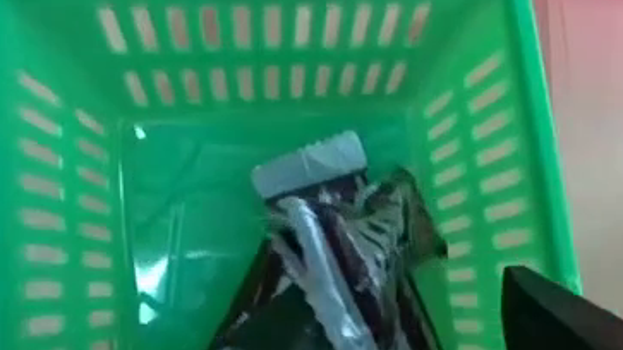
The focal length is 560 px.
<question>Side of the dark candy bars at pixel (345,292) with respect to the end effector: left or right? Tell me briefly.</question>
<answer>Left!</answer>
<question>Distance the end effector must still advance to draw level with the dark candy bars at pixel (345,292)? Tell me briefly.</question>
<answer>27 mm forward.</answer>
